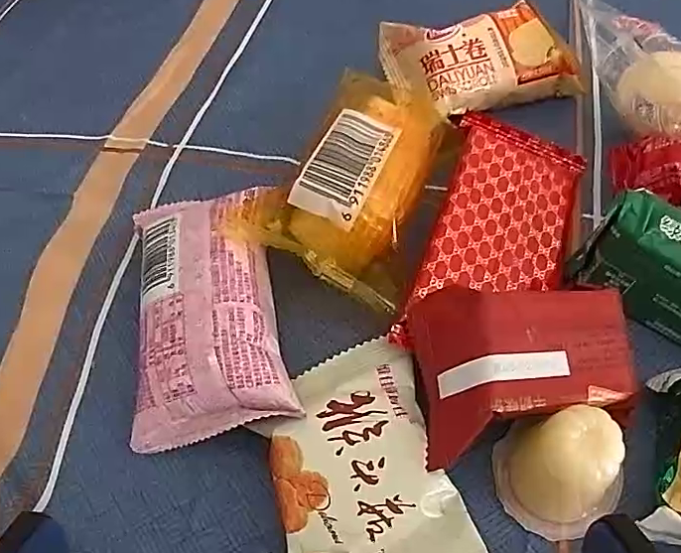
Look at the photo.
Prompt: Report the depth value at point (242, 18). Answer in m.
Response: 0.350 metres.

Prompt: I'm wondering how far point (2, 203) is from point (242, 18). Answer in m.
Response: 0.179 metres.

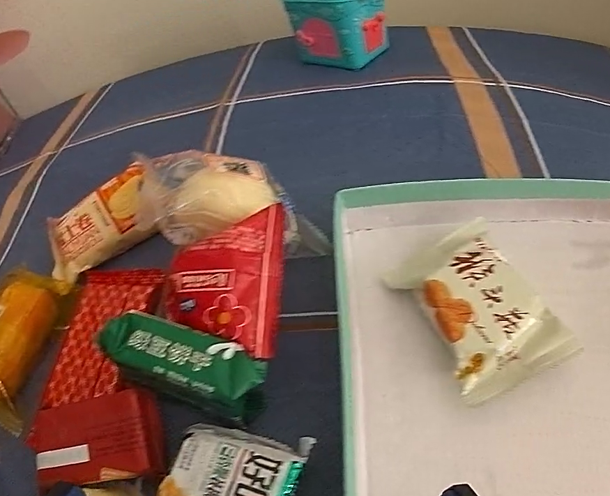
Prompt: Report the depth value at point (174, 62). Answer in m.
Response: 0.491 metres.

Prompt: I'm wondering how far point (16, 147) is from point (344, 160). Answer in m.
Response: 0.449 metres.

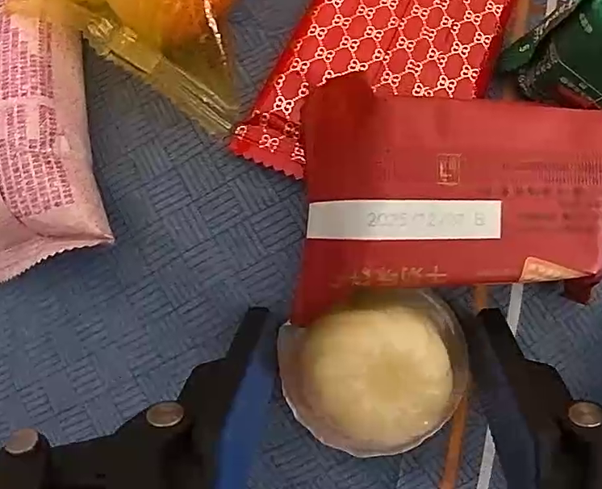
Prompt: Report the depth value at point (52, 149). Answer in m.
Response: 0.112 metres.

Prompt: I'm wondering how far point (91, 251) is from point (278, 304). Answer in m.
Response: 0.056 metres.

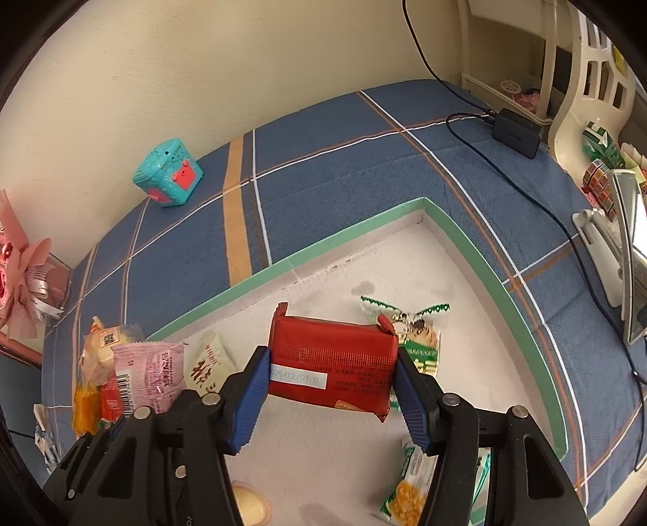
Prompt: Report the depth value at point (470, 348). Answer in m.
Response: 0.152 metres.

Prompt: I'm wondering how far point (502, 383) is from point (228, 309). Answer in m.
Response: 0.227 metres.

